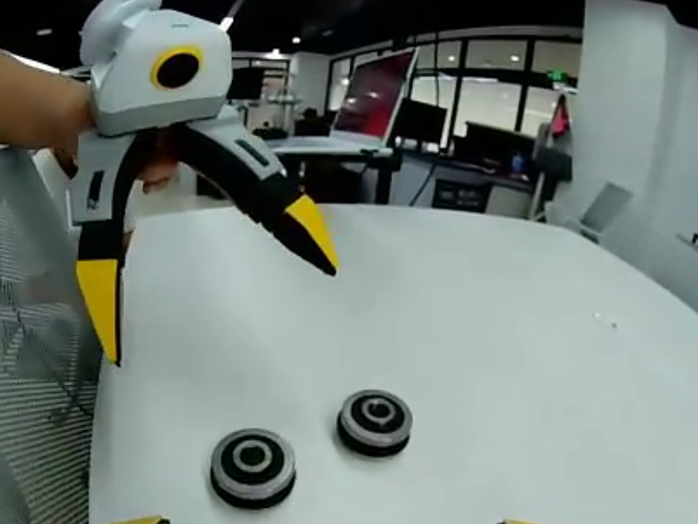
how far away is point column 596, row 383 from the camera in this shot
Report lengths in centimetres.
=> approximately 28.8 centimetres
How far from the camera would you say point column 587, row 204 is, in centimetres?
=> approximately 204.3 centimetres
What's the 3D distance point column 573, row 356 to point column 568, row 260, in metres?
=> approximately 0.435 metres
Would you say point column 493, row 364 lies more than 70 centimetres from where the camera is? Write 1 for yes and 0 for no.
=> 0
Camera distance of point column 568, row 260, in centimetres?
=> approximately 68.5 centimetres
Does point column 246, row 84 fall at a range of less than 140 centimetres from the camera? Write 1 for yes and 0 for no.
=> 0
